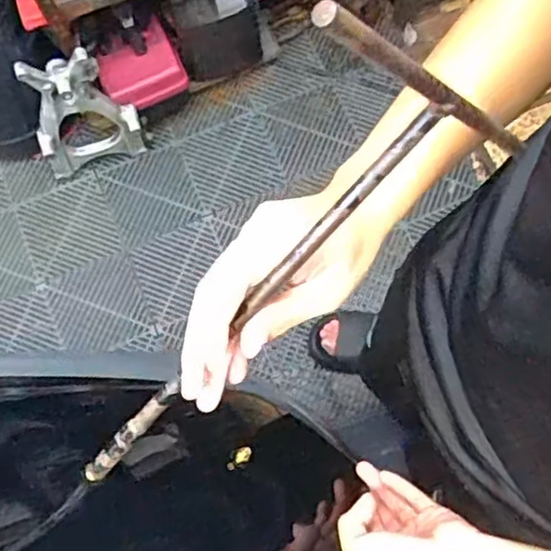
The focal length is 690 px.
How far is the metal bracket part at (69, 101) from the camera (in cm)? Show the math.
Endpoints: (23, 62), (61, 180)
Actual size: about 25.7 cm
Size in the image = sqrt((61 - 23)^2 + (180 - 62)^2) = 124 px
Distance from the camera = focal length * actual size / size in the image = 690 * 25.7 / 124 = 143.0 cm
